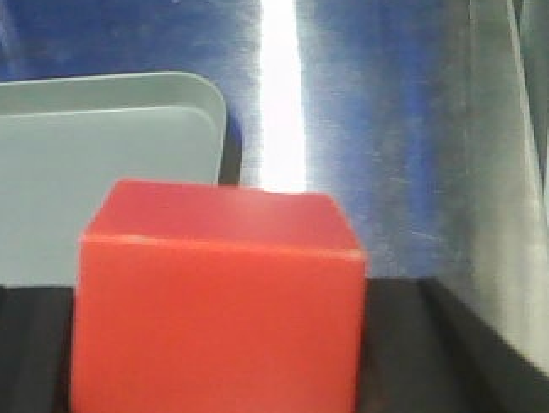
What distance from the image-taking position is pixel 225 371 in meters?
0.101

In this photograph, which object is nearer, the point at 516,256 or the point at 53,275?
the point at 516,256

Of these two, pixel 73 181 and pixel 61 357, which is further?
pixel 73 181

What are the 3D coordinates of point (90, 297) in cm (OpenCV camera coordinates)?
(-2.1, 1.0, 9.7)

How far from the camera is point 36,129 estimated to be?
0.417m

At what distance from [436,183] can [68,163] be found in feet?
0.566

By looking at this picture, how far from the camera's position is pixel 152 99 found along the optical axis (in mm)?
408

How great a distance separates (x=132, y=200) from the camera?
0.113 metres

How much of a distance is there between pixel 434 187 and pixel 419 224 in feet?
0.065

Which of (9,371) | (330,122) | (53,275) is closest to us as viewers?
(9,371)

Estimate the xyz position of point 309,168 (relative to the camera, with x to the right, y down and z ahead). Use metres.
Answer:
(0.016, -0.017, 0.378)

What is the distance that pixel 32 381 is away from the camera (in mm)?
96

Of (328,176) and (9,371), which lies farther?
(328,176)

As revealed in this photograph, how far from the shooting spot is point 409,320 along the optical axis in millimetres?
106

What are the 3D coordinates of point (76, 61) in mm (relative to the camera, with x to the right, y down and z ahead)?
(-110, -80, 454)

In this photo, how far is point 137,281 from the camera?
0.097 m

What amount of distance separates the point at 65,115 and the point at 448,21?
0.650 ft

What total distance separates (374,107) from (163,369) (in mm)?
305

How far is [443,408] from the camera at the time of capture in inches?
3.78

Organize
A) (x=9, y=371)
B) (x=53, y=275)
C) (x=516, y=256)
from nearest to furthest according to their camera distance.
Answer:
(x=9, y=371) < (x=516, y=256) < (x=53, y=275)

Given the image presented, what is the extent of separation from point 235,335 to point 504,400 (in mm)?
30

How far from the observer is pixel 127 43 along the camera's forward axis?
1.492ft

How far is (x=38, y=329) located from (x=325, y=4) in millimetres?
362
